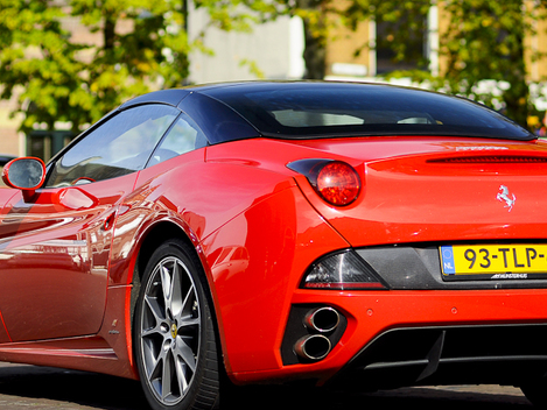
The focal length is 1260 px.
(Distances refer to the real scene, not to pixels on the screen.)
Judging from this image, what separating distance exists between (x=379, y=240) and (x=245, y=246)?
0.49 metres

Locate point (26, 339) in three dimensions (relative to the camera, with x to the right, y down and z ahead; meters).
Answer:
(-1.22, 0.66, 6.20)

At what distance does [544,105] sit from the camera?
2402 cm

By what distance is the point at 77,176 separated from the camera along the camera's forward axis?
19.9 ft

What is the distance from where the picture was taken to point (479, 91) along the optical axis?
22.9m

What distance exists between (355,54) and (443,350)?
19048 mm

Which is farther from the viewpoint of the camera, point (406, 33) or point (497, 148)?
point (406, 33)

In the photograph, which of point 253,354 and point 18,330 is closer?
point 253,354

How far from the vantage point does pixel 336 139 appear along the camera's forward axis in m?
4.83

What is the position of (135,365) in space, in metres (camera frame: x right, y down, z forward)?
(-0.57, 0.67, 5.24)

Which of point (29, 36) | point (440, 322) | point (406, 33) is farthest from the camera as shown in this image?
point (406, 33)

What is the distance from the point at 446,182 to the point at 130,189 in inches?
59.7

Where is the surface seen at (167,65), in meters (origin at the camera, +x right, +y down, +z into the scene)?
(-1.72, -2.26, 20.37)

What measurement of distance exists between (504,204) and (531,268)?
0.25m

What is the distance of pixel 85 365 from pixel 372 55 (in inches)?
1004

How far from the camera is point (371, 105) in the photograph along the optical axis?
5359 millimetres

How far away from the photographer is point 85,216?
18.5 feet

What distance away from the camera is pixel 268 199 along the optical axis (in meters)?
4.43

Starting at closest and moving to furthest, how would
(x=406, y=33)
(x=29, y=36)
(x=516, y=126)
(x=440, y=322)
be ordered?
(x=440, y=322), (x=516, y=126), (x=29, y=36), (x=406, y=33)

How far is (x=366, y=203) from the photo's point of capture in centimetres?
437

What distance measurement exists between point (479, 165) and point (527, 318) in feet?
1.90

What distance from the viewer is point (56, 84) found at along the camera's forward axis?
64.5ft
